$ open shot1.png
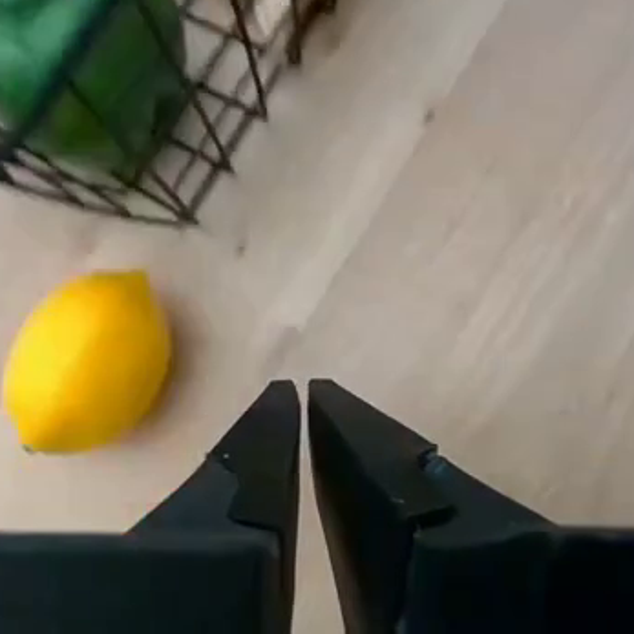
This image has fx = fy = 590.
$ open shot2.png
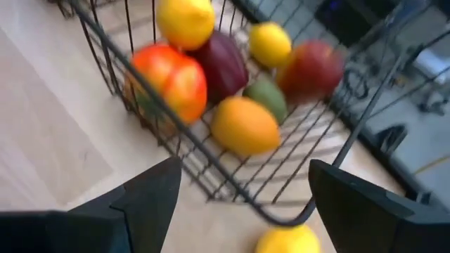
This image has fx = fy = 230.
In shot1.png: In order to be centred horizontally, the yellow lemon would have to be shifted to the right.
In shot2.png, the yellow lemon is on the right.
